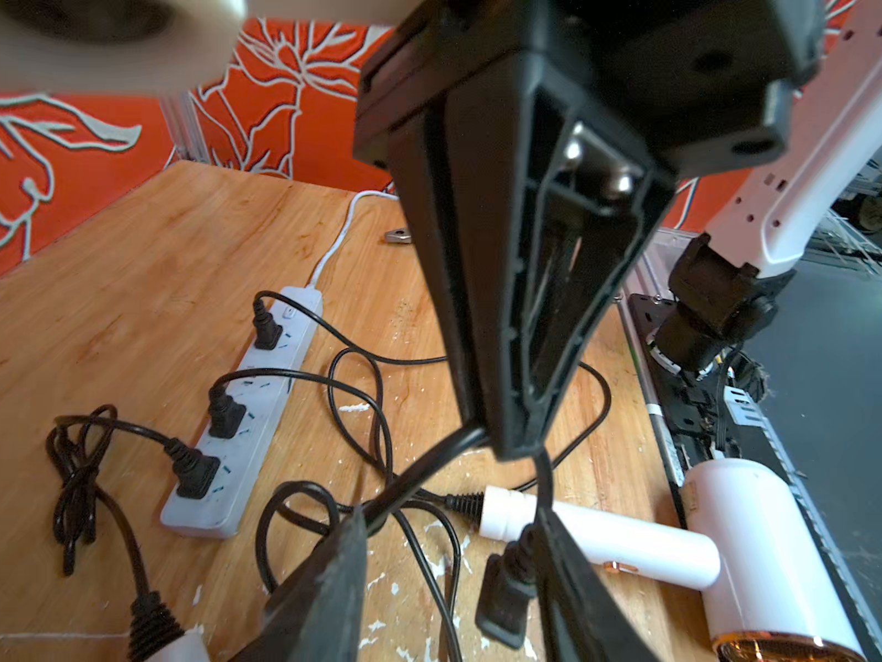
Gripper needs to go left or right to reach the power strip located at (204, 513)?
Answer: left
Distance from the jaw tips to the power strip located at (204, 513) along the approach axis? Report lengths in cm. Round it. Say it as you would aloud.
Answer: eleven centimetres
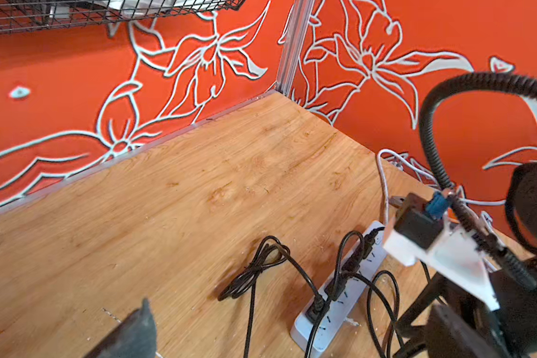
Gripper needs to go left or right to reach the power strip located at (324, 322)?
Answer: right
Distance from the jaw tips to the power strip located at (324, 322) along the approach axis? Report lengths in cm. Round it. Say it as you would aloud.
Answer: nineteen centimetres
